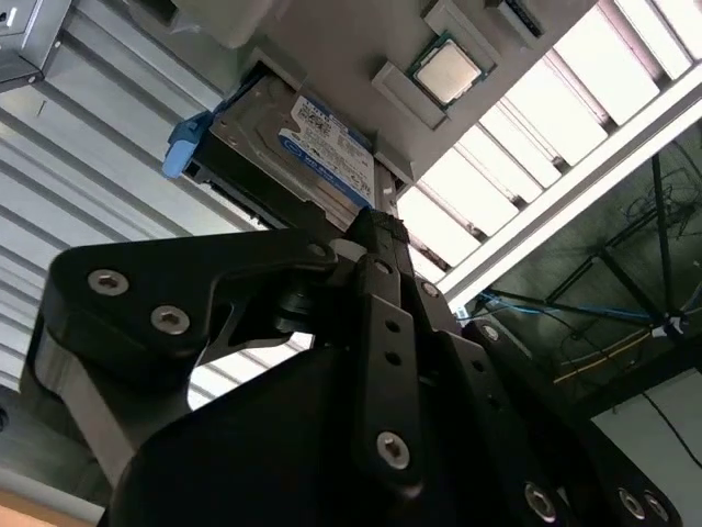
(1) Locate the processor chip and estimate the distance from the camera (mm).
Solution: 449,68, 273 millimetres
